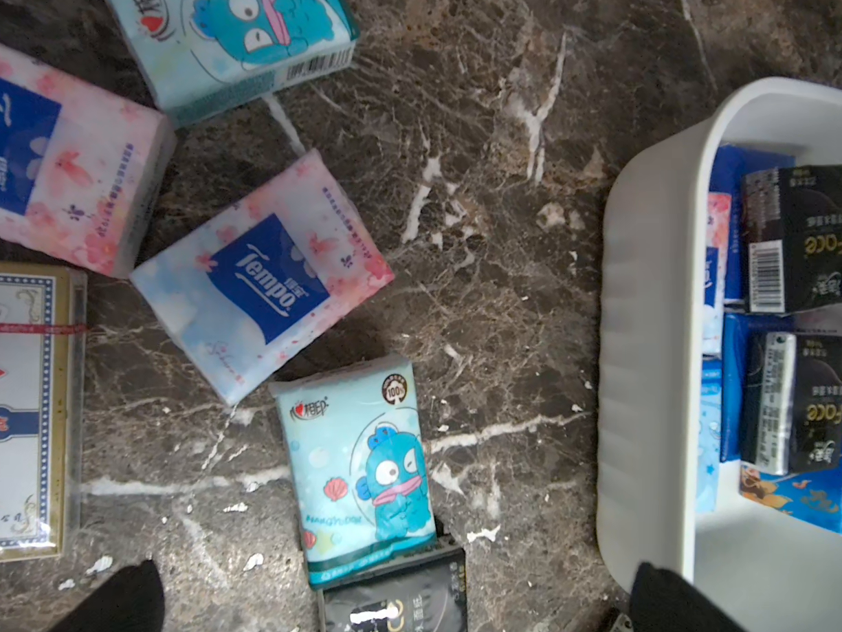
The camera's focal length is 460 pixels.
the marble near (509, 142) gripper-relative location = Right: 49 mm / up: 62 mm / forward: 172 mm
